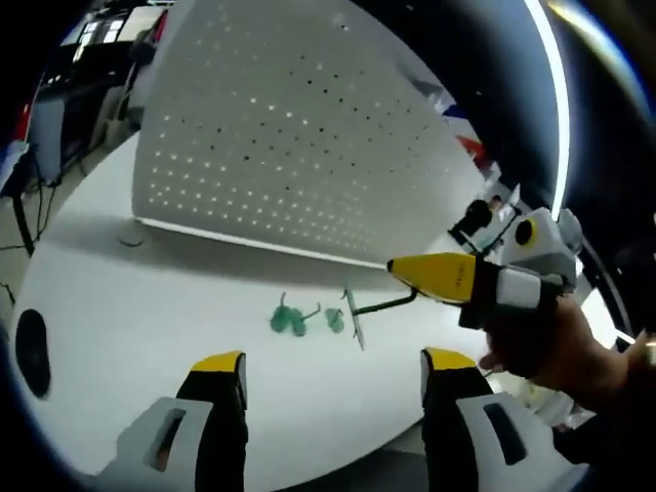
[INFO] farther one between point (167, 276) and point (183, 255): point (183, 255)
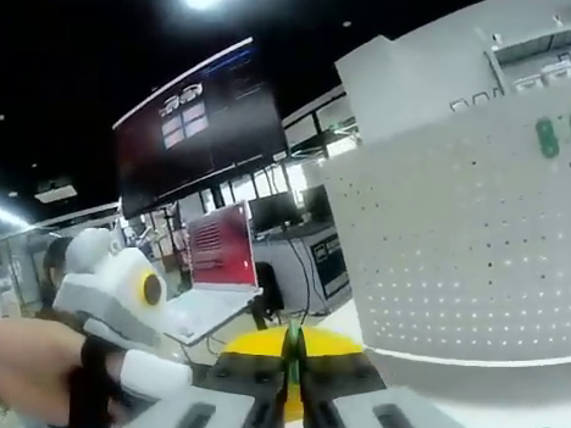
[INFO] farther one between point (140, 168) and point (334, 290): point (334, 290)
